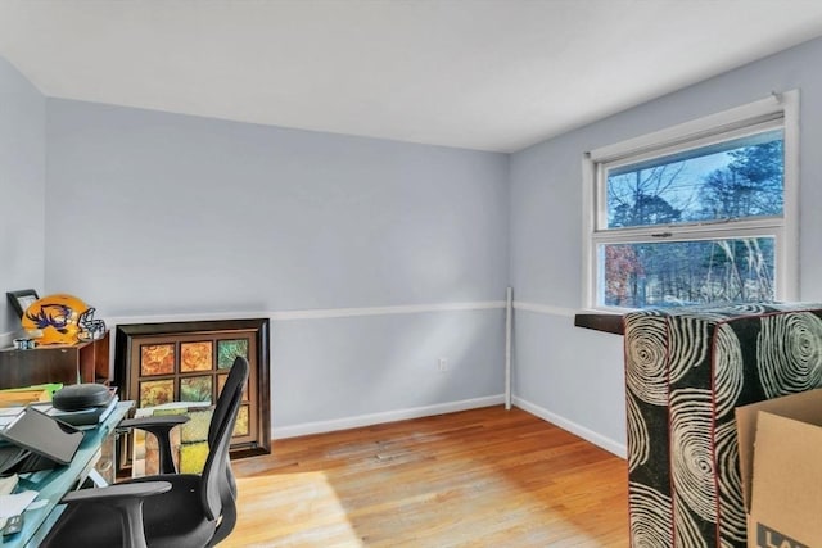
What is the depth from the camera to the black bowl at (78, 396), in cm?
158.0
